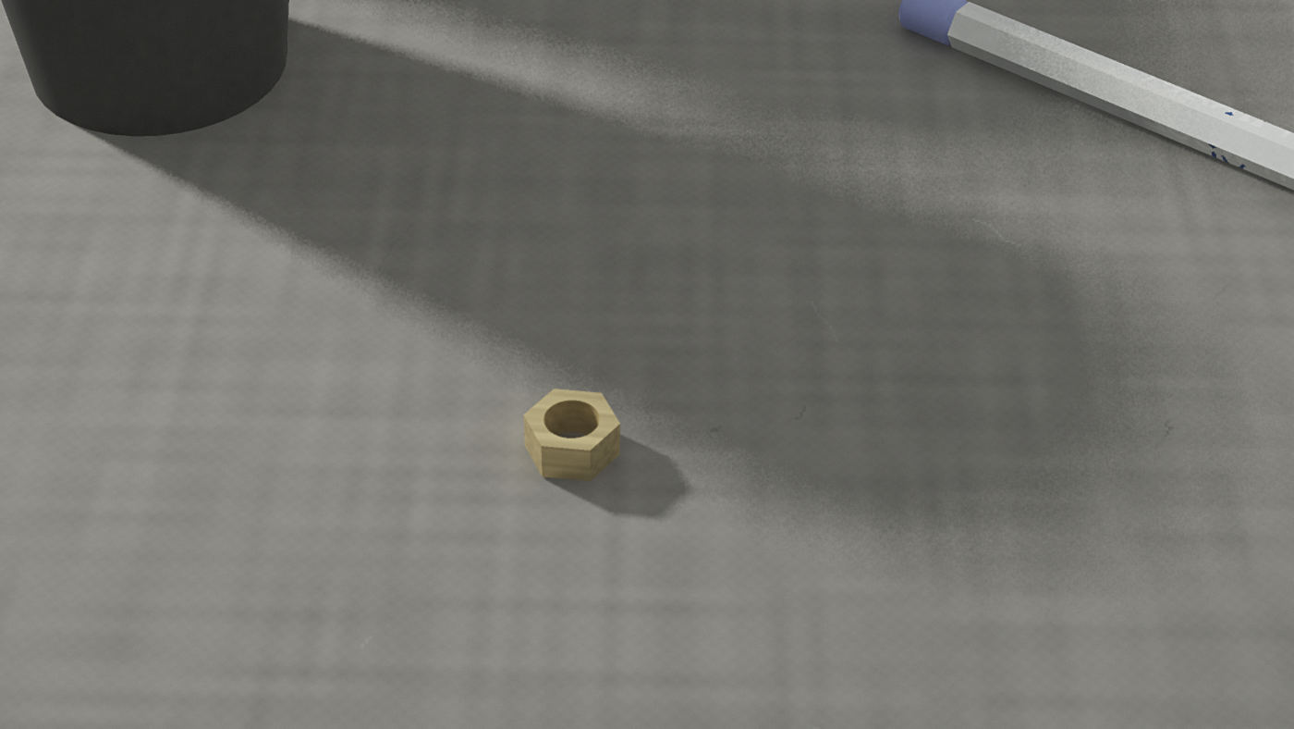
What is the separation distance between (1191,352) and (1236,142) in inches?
2.04

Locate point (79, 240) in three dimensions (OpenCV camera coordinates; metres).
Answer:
(-0.097, -0.021, 0.379)

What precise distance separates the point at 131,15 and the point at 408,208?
2.26 inches

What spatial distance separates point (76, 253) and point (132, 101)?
34 millimetres

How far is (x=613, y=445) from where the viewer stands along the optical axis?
0.338 metres

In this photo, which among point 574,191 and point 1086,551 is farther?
point 574,191

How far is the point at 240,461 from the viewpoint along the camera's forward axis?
340 millimetres

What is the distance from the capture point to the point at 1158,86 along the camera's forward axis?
40.2 cm

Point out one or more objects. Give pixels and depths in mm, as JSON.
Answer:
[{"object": "nut", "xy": [567, 419], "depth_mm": 343}]

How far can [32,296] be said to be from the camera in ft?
1.207

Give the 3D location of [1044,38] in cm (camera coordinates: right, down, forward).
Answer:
(7.4, -6.1, 41.4)

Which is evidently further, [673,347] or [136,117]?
[136,117]

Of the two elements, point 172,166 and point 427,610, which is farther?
point 172,166

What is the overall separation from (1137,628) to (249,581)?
128mm

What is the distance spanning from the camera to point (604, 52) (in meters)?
0.424

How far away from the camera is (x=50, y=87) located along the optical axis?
40.0cm

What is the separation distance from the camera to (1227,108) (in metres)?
0.397

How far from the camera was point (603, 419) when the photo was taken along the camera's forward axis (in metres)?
0.337
